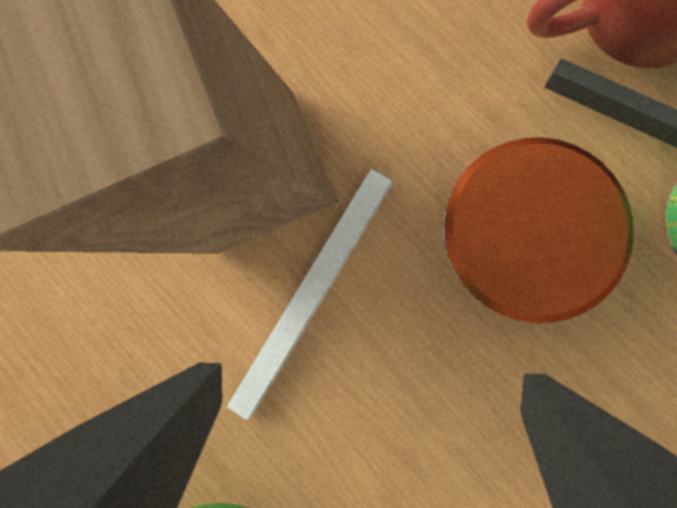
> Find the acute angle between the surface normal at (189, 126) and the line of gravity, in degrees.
0
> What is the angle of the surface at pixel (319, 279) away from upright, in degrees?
90
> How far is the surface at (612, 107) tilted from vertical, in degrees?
1
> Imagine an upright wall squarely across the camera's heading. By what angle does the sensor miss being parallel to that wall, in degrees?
80
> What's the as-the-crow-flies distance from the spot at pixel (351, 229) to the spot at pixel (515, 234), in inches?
3
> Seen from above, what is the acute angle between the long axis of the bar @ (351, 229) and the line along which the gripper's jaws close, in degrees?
61
